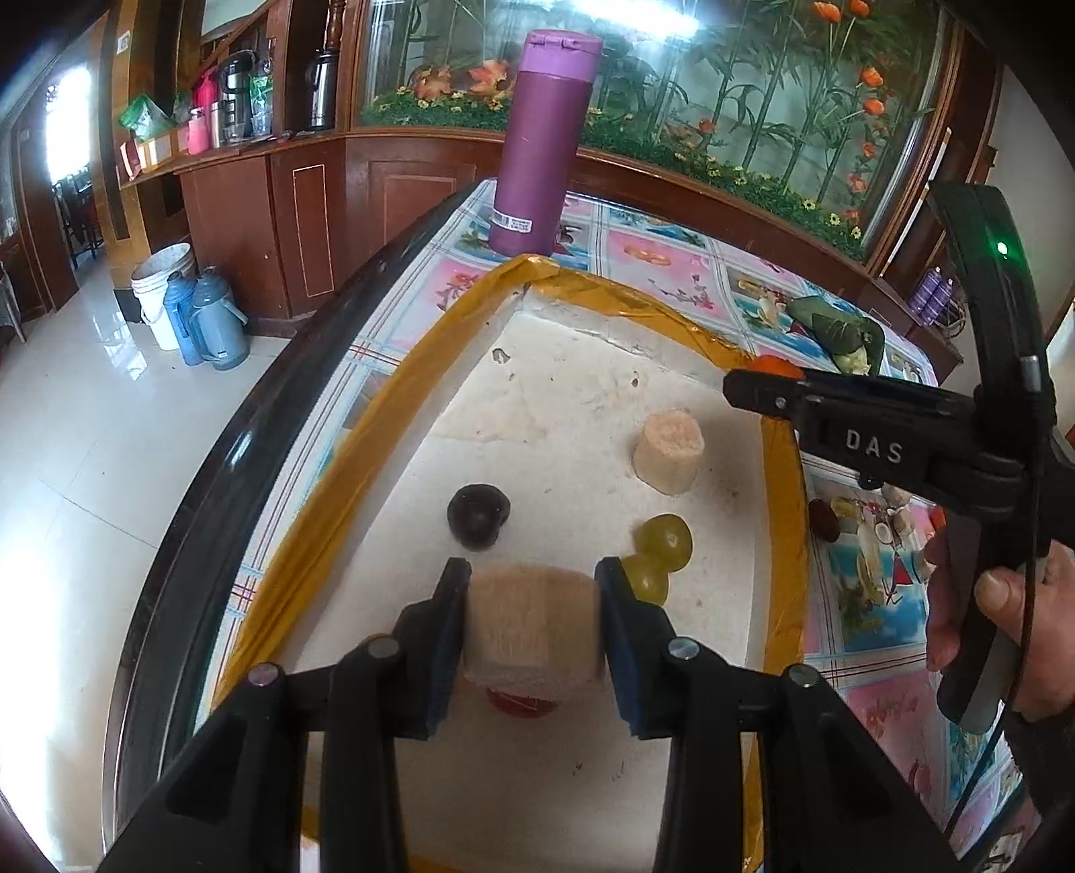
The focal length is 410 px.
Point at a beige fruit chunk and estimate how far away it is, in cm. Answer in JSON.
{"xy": [670, 446], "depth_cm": 18.4}
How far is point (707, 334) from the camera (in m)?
0.240
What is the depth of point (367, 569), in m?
0.154
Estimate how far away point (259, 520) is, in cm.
15.5
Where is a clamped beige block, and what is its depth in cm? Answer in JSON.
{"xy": [531, 640], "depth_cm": 9.1}
